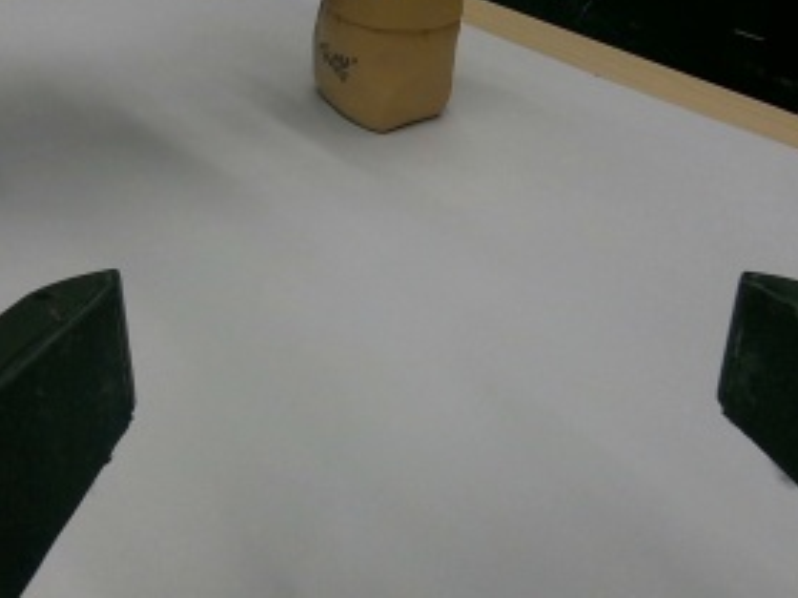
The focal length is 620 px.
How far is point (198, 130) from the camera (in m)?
0.34
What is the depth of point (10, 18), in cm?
43.8
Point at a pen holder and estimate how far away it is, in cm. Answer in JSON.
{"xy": [387, 32], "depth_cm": 30.0}
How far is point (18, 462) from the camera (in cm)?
6.3
